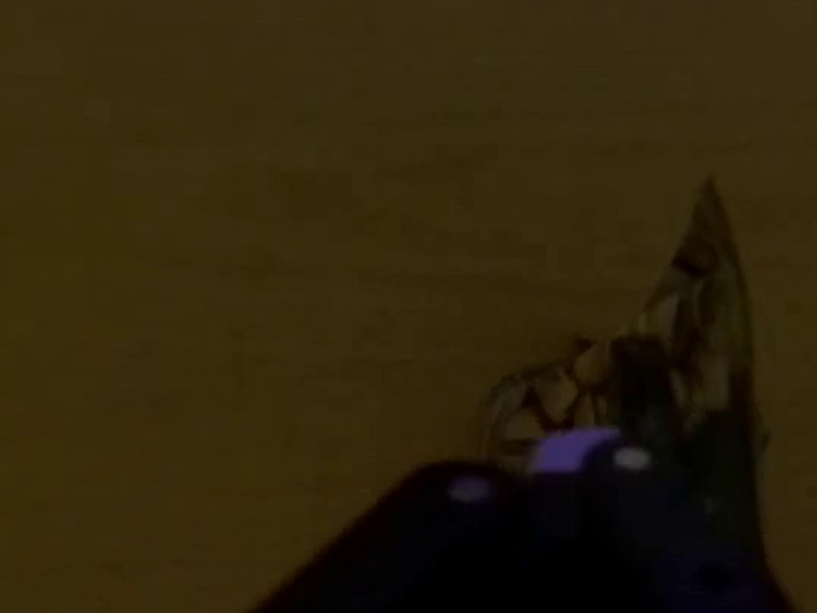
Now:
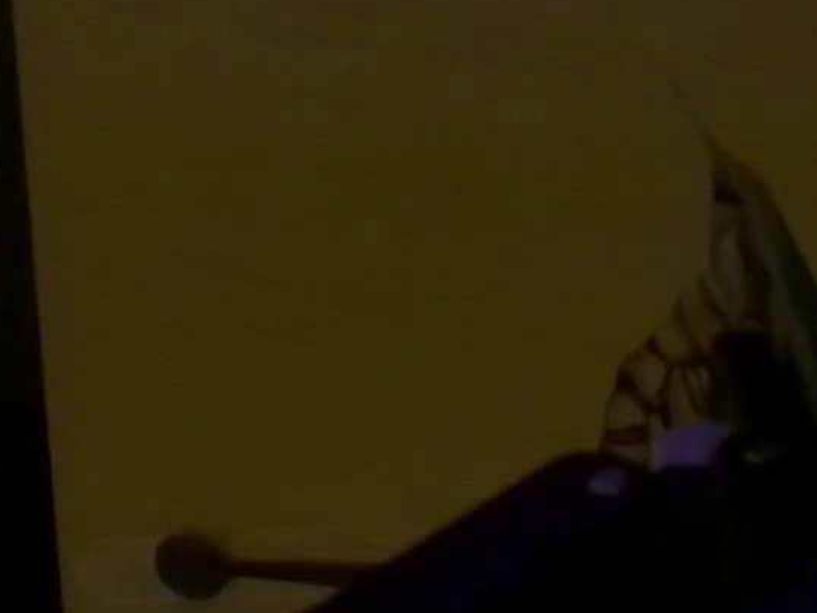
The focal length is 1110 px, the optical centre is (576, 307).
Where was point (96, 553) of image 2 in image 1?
out of view
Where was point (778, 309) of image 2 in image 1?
moved
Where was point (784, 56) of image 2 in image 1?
out of view
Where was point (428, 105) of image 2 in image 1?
[484, 367]
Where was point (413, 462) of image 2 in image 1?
out of view
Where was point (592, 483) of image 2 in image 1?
on the gripper
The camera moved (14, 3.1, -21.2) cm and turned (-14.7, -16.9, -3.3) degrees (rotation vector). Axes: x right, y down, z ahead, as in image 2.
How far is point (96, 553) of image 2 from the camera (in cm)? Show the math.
In image 1: out of view, so can't triangulate
Depth by eye ≈ 60.8 cm
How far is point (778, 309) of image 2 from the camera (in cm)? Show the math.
In image 1: it moved, so can't triangulate
Depth by eye ≈ 15.9 cm
